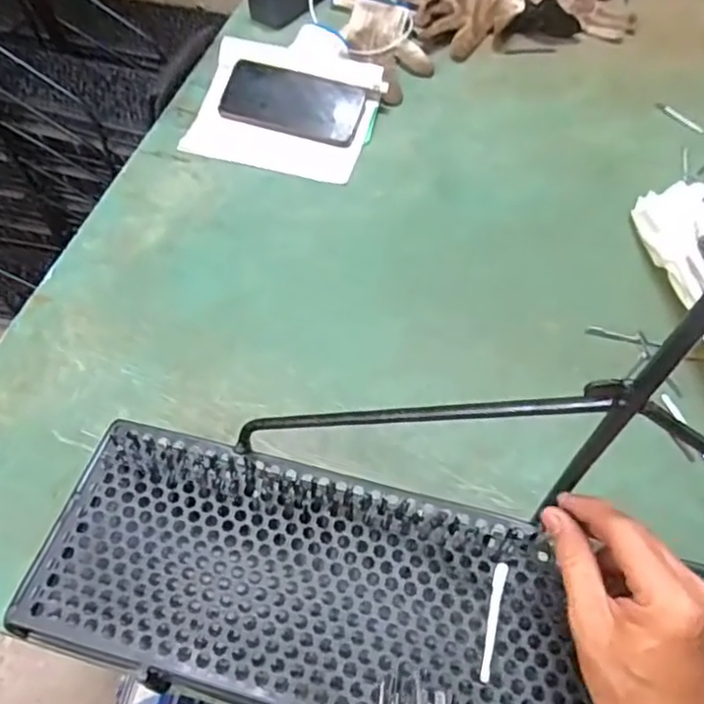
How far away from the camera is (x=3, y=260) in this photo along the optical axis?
1344 millimetres

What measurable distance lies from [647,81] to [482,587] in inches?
27.51

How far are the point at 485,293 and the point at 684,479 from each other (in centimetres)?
23.5

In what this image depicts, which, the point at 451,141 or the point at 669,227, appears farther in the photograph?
the point at 451,141

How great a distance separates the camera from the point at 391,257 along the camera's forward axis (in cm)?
64.7

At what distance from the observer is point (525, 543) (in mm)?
412

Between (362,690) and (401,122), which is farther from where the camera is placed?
(401,122)

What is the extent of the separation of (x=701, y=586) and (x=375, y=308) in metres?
0.366

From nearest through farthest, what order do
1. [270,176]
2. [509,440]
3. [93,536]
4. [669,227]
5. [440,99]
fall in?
[93,536], [509,440], [669,227], [270,176], [440,99]

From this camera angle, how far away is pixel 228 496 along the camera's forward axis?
16.97 inches

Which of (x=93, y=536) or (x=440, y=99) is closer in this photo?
(x=93, y=536)

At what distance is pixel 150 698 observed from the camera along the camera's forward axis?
514mm

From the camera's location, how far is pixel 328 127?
2.452 ft

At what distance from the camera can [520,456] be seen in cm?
52.3

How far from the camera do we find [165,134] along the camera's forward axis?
0.747 m

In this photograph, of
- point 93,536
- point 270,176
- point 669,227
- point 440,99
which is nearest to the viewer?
point 93,536

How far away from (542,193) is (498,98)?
0.172 metres

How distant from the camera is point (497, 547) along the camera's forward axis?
41.2 centimetres

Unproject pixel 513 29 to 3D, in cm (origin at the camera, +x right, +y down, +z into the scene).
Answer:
(21.4, -42.7, 85.7)

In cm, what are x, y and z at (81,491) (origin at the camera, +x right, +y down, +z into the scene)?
(-18.0, 9.3, 43.0)

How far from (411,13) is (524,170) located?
0.988 feet

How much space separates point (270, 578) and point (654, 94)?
0.738 m

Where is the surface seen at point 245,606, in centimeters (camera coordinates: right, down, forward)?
(-6.5, 15.4, 39.2)
